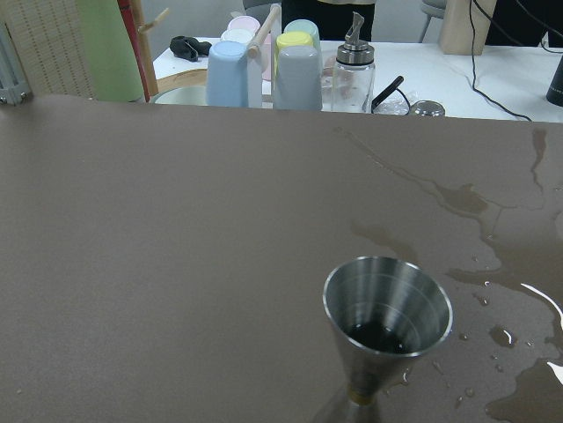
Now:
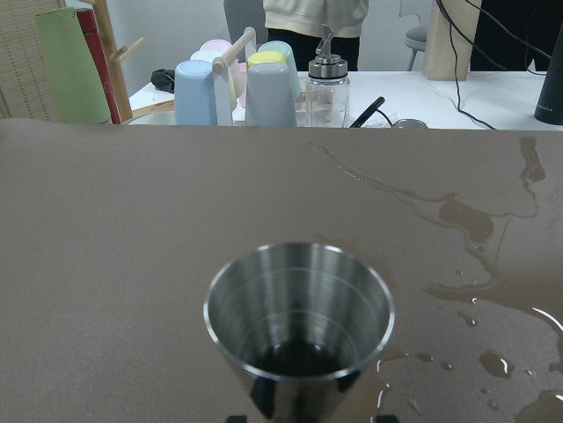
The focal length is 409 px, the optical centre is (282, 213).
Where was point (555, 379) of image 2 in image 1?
[549, 349]
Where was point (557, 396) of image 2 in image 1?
[548, 363]
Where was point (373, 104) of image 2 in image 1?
[393, 83]
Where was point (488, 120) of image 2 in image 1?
[502, 100]
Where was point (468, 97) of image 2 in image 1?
[483, 74]
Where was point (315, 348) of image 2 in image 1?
[386, 330]
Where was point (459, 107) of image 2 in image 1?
[474, 86]
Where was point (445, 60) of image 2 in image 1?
[463, 35]
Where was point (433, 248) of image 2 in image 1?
[452, 236]
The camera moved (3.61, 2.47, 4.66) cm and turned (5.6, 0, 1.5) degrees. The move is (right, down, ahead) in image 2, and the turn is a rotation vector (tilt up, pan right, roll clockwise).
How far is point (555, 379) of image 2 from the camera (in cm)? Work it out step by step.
In image 1: (549, 349)
Lens distortion: small
Corrected for the turn = (549, 349) rotated by (-5.6, 0, -1.5) degrees = (563, 388)
Parallax in y = 388 - 379 = 9 px, too small to triangulate
Depth by eye: about 21.1 cm
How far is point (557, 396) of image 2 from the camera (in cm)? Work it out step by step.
In image 1: (548, 363)
Lens distortion: small
Corrected for the turn = (548, 363) rotated by (-5.6, 0, -1.5) degrees = (564, 403)
Parallax in x = 564 - 557 = 7 px, too small to triangulate
Depth by eye: about 20.3 cm
